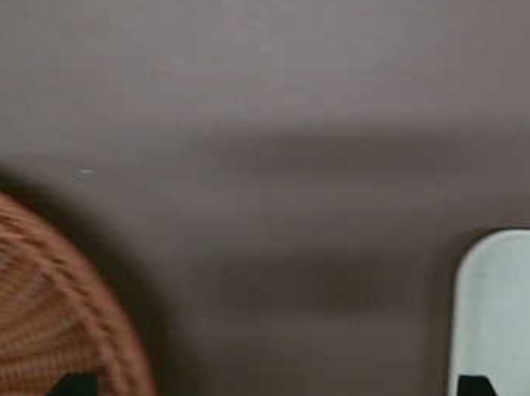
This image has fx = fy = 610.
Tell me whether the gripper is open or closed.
The gripper is open, with its two dark fingertips far apart.

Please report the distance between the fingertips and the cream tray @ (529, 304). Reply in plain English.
From the fingertips, the distance to the cream tray @ (529, 304) comes to 250 mm.

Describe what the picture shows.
A plain grey-brown surface has part of a reddish-brown woven basket at the lower left and part of a pale, round-cornered object at the lower right, with dark gripper tips at the bottom edge.

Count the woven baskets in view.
There is one woven basket.

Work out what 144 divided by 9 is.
144 divided by 9 is 16.

